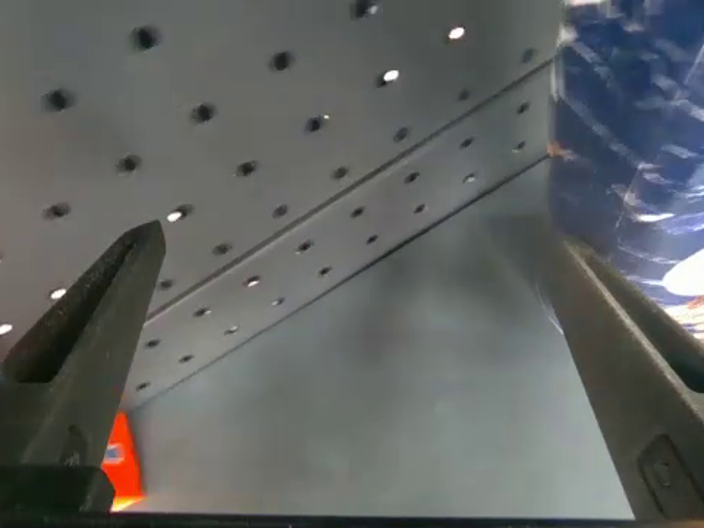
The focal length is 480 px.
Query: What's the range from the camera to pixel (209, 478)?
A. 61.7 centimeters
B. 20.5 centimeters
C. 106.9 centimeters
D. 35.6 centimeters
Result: B. 20.5 centimeters
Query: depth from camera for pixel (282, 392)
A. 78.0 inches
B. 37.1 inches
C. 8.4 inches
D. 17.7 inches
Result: C. 8.4 inches
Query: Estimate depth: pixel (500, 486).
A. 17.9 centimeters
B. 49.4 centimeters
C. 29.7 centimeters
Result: A. 17.9 centimeters
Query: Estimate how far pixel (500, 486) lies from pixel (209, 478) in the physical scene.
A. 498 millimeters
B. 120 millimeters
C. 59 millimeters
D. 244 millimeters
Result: B. 120 millimeters
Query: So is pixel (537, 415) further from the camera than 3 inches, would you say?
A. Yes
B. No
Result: A. Yes
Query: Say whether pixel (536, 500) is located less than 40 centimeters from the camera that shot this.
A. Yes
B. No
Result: A. Yes
